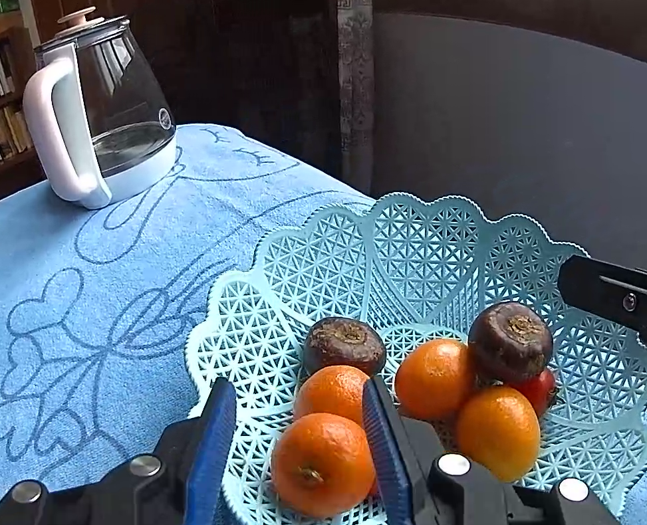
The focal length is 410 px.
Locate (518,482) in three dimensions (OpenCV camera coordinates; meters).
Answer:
(0.090, 0.097, 0.149)

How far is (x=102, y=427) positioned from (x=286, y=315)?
0.121m

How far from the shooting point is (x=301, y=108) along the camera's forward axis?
112.9 centimetres

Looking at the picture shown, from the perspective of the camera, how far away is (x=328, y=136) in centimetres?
112.7

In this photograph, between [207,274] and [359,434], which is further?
[207,274]

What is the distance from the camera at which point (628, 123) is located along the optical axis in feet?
1.549

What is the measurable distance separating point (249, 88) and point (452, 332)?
49.06 inches

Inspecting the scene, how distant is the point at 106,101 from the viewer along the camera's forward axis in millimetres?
345

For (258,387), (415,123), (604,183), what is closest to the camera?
(258,387)

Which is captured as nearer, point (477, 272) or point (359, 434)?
point (359, 434)

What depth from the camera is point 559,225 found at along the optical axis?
26.67 inches

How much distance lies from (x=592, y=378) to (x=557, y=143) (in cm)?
59.7

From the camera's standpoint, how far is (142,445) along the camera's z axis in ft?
0.589

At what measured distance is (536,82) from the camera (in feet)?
1.991

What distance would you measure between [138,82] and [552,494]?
0.450 m

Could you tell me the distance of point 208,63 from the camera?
1651 mm

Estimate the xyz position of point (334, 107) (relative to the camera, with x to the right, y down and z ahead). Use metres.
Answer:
(0.034, -0.421, 1.059)

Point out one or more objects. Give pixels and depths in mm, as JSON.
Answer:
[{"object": "basket", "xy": [436, 224], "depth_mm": 246}, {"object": "orange", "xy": [323, 464], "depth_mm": 125}]
